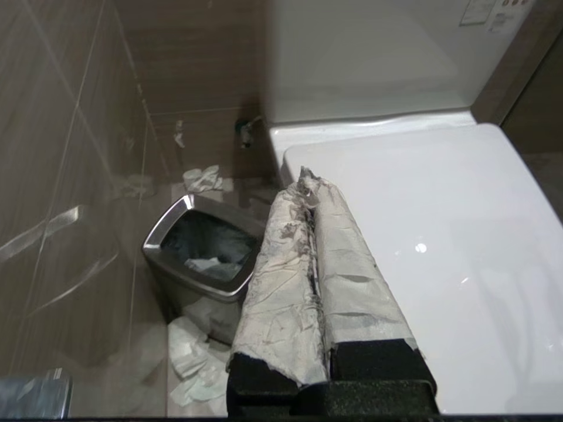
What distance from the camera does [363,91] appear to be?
26.25 inches

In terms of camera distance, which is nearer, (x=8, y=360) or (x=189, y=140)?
(x=8, y=360)

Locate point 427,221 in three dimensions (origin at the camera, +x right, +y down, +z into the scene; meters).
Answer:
(0.213, 0.016, 0.567)

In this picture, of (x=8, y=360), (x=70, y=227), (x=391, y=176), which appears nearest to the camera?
(x=8, y=360)

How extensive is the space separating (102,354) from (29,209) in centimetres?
25.0

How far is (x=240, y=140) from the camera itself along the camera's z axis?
1081 millimetres

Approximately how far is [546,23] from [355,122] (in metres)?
0.581

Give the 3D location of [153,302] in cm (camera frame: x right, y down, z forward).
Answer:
(-27.0, 19.3, 79.9)

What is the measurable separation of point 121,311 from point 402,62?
0.609 metres

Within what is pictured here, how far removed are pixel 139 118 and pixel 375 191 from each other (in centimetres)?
56.6

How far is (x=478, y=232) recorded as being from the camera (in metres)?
0.558

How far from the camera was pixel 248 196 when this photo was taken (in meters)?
1.173

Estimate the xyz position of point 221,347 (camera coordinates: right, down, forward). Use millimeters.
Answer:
(-140, 321, 891)

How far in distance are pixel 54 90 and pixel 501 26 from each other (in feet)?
2.151

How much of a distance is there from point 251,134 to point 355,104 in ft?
1.312

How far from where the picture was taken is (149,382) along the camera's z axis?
2.326 feet

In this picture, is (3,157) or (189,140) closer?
(3,157)

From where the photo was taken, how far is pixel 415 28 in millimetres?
579

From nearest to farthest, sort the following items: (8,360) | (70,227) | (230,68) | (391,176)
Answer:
1. (8,360)
2. (70,227)
3. (391,176)
4. (230,68)

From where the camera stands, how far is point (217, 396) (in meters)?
0.821

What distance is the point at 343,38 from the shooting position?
57.5 cm

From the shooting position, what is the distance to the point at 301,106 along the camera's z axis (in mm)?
674

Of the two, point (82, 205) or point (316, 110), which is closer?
point (82, 205)
